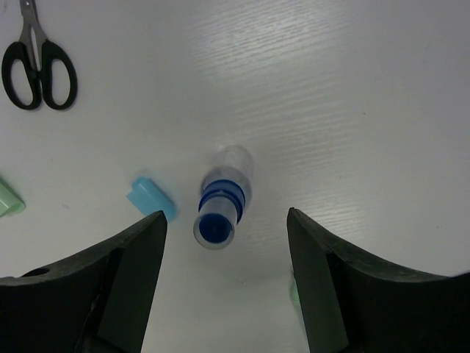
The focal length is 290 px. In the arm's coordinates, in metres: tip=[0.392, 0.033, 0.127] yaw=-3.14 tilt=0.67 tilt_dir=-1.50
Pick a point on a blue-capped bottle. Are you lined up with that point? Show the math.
Blue-capped bottle: at (225, 187)
Going straight down, the gripper lands at: (226, 216)
Gap right in the picture: about 0.000 m
Gap up in the picture: about 0.015 m
Picture right, in the arm's axes = (cos(yaw), sin(yaw)) = (cos(-3.14), sin(-3.14)) = (-1.000, -0.002)
Picture up, in the arm's axes = (-sin(yaw), cos(yaw)) = (0.002, -1.000)
Move = gap right * picture right + gap up * picture up = 0.000 * (-1.000, -0.002) + 0.015 * (0.002, -1.000) = (0.000, -0.015) m
New position = tip + move = (0.392, 0.033) + (0.000, -0.015) = (0.392, 0.018) m
Length of the move = sqrt(0.000^2 + (-0.015)^2) = 0.015 m
Lined up (within 0.02 m)? 0.015 < 0.02, so yes
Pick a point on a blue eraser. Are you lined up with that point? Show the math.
Blue eraser: at (145, 196)
Going straight down, the gripper lands at: (226, 216)
Gap right in the picture: about -0.074 m
Gap up in the picture: about -0.013 m (measured in the arm's xy plane; from this camera angle, the point appears above the landing spot)
Picture right, in the arm's axes = (cos(yaw), sin(yaw)) = (cos(-3.14), sin(-3.14)) = (-1.000, -0.002)
Picture up, in the arm's axes = (-sin(yaw), cos(yaw)) = (0.002, -1.000)
Move = gap right * picture right + gap up * picture up = -0.074 * (-1.000, -0.002) + (-0.013) * (0.002, -1.000) = (0.074, 0.013) m
New position = tip + move = (0.392, 0.033) + (0.074, 0.013) = (0.466, 0.046) m
Length of the move = sqrt(0.074^2 + 0.013^2) = 0.075 m
Lined up (within 0.02 m)? 0.075 >= 0.02, so no
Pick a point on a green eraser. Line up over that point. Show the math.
Green eraser: at (12, 204)
Going straight down, the gripper lands at: (226, 216)
Gap right in the picture: about -0.194 m
Gap up in the picture: about -0.021 m (measured in the arm's xy plane; from this camera angle, the point appears above the landing spot)
Picture right, in the arm's axes = (cos(yaw), sin(yaw)) = (cos(-3.14), sin(-3.14)) = (-1.000, -0.002)
Picture up, in the arm's axes = (-sin(yaw), cos(yaw)) = (0.002, -1.000)
Move = gap right * picture right + gap up * picture up = -0.194 * (-1.000, -0.002) + (-0.021) * (0.002, -1.000) = (0.194, 0.021) m
New position = tip + move = (0.392, 0.033) + (0.194, 0.021) = (0.586, 0.054) m
Length of the move = sqrt(0.194^2 + 0.021^2) = 0.195 m
Lined up before the move (within 0.02 m)? 0.195 >= 0.02, so no
